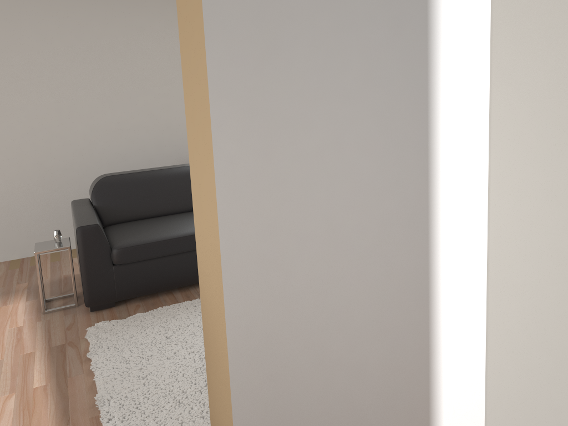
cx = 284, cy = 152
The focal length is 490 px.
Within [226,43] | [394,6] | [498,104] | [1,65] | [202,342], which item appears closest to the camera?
[498,104]

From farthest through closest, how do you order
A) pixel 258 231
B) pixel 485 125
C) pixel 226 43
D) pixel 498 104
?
pixel 485 125
pixel 258 231
pixel 226 43
pixel 498 104

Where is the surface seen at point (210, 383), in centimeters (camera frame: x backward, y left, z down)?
(-153, 23, 72)

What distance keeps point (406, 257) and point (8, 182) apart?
13.9 feet

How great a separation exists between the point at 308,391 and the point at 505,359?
0.98 metres

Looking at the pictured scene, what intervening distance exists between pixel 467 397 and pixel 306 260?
0.89 metres

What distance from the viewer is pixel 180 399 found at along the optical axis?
244 centimetres

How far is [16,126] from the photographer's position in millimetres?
4546

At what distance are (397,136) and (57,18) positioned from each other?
4161 mm

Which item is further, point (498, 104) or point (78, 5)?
point (78, 5)

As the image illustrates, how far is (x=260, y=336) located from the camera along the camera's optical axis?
1343mm

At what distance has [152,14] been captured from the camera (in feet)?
16.2

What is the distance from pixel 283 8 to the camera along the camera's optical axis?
1258 millimetres

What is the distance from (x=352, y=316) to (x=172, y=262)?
2.45m

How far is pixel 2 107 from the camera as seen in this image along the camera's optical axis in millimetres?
4480

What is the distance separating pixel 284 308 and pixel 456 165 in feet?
2.35

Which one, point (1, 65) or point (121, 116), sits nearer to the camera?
point (1, 65)

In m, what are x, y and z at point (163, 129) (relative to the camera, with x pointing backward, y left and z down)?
(-5.13, 1.26, -0.24)

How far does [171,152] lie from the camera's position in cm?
519

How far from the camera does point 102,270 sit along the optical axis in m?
3.46

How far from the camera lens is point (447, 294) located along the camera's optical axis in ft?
5.36

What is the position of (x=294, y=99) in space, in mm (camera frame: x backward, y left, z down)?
(-1303, -29, -143)

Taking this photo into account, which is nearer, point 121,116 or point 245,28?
point 245,28
